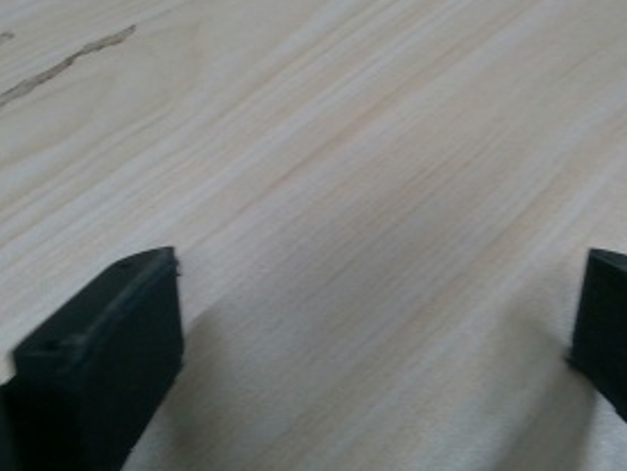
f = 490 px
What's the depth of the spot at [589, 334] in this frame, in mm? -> Around 85mm
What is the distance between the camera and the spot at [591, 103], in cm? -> Around 13.7cm
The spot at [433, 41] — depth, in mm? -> Around 151mm
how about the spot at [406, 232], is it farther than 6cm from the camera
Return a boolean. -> True
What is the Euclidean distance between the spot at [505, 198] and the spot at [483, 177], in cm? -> Around 0.8cm
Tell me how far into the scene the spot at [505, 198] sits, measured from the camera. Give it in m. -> Around 0.124m
